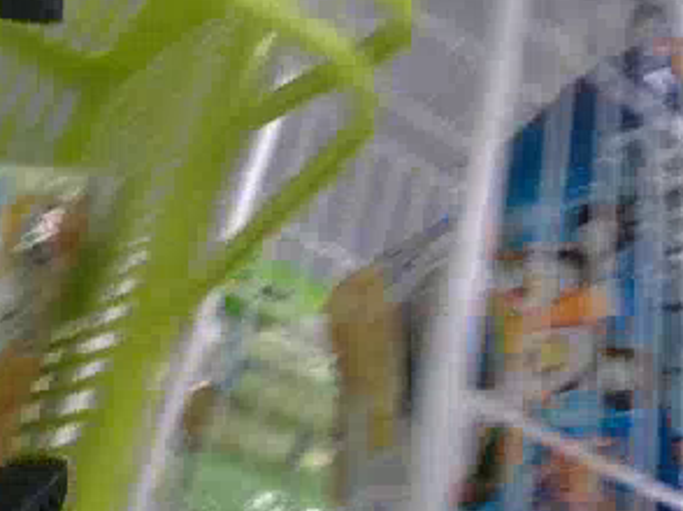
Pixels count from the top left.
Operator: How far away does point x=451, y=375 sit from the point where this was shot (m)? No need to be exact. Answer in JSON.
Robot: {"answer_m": 0.25}
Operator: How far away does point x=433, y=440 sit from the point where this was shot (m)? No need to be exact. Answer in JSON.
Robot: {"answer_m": 0.24}
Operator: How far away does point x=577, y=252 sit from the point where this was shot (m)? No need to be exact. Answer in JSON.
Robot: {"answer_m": 0.46}
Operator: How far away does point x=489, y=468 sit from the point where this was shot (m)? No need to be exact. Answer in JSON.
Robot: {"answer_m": 0.44}
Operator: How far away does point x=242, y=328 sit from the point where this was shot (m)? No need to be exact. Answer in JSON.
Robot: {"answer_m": 0.77}
